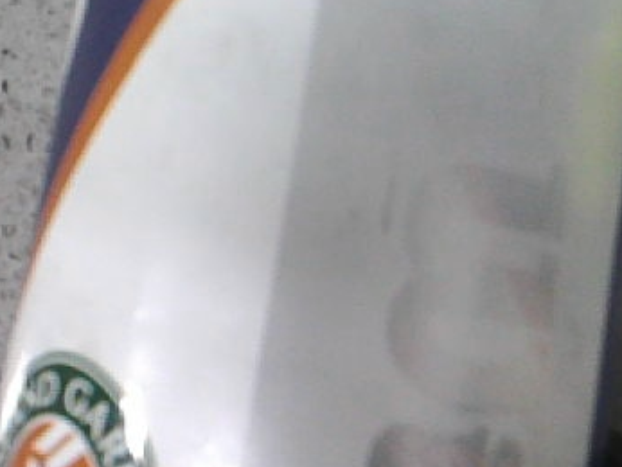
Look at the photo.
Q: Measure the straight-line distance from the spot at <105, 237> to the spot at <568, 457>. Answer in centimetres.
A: 5.0 centimetres
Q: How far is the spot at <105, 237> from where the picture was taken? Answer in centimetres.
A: 8.5 centimetres
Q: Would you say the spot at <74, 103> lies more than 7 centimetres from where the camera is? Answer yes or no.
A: Yes
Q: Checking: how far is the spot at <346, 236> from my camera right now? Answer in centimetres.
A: 8.1 centimetres
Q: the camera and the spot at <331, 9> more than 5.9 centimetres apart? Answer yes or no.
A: Yes
